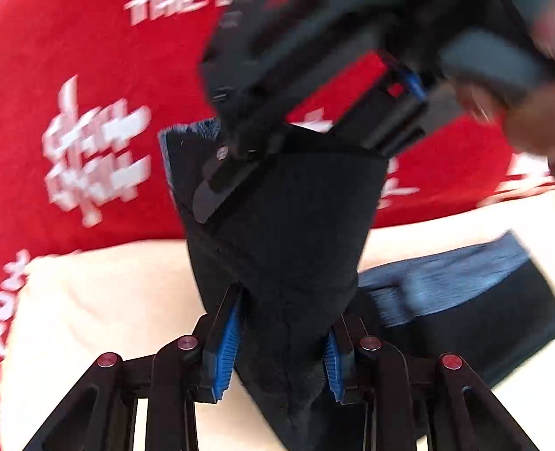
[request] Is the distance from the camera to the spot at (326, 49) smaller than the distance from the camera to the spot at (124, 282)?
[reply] Yep.
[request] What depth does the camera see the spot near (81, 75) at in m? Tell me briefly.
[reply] Looks like 0.217 m.
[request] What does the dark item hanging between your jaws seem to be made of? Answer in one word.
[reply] Fabric
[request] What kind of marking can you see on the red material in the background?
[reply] The red material has white lettering printed on it.
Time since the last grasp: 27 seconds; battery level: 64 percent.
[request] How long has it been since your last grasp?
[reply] 27 seconds
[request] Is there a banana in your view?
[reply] No, there is no banana in view.
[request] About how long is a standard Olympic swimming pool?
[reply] 50 metres
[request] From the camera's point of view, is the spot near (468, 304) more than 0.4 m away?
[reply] Nope.
